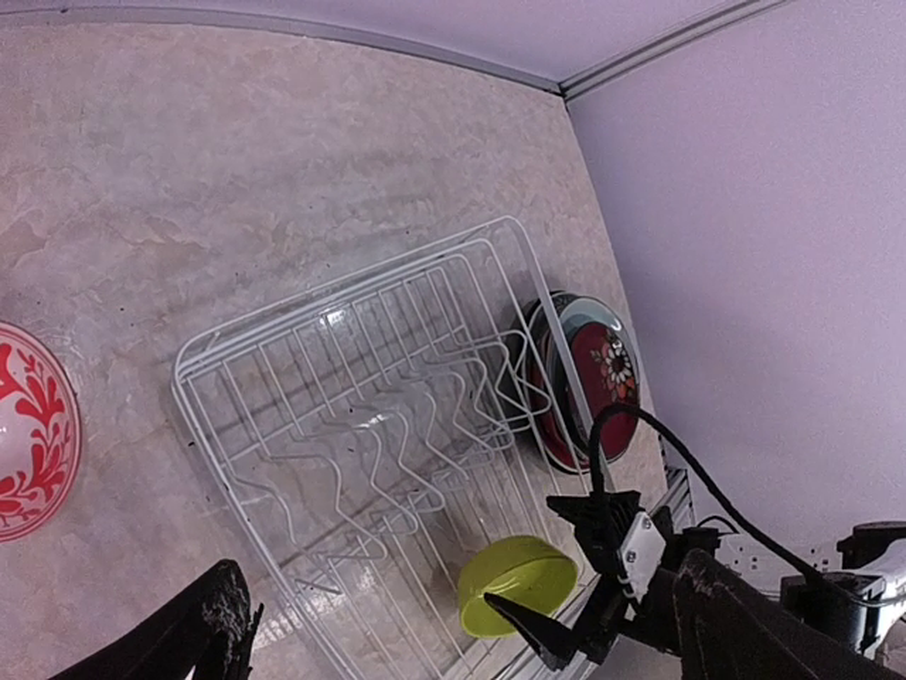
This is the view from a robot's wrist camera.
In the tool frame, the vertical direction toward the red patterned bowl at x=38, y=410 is down.
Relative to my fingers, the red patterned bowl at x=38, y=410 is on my left.
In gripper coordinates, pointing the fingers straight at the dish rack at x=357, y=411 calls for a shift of 0.081 meters left and 0.146 meters down.
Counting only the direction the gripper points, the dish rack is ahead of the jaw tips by 0.281 meters.
